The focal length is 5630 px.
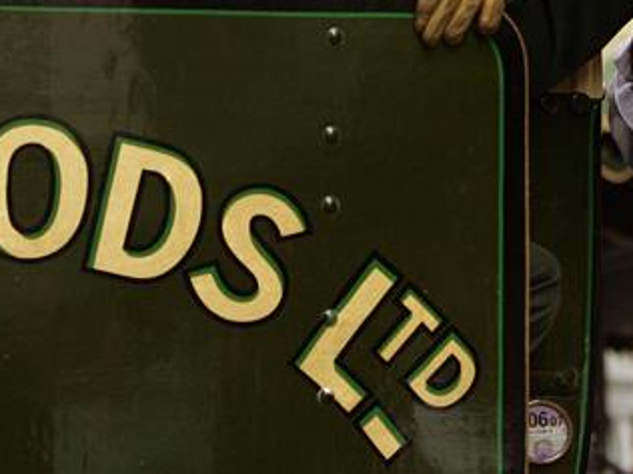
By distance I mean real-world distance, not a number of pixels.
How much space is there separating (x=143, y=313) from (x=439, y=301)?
385 mm

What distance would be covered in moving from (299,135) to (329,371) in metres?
0.31

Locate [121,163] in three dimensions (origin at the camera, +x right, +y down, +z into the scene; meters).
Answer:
(-0.25, -0.09, 7.15)

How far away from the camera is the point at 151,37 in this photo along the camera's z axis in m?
7.19

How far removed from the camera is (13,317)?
7123mm

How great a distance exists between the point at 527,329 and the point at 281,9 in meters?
0.59

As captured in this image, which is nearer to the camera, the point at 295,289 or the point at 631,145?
the point at 295,289

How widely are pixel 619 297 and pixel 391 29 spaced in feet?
131

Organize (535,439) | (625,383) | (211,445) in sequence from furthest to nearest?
(625,383) → (535,439) → (211,445)

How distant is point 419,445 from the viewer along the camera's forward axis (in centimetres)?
720

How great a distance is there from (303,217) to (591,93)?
4.52 ft

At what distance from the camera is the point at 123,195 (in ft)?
23.4

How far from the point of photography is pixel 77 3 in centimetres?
717

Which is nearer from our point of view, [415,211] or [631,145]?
[415,211]

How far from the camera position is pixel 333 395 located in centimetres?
717

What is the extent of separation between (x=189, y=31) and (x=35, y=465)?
0.59 meters

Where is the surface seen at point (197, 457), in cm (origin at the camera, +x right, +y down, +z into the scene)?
(-15, 28, 715)

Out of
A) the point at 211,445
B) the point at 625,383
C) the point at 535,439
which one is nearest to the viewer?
the point at 211,445

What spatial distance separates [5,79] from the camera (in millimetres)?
7140

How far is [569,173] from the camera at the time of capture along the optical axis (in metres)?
8.52

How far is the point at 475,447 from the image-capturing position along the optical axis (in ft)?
23.7

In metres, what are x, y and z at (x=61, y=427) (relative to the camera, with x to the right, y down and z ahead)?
(-0.32, 0.24, 7.14)

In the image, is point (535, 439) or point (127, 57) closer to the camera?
point (127, 57)
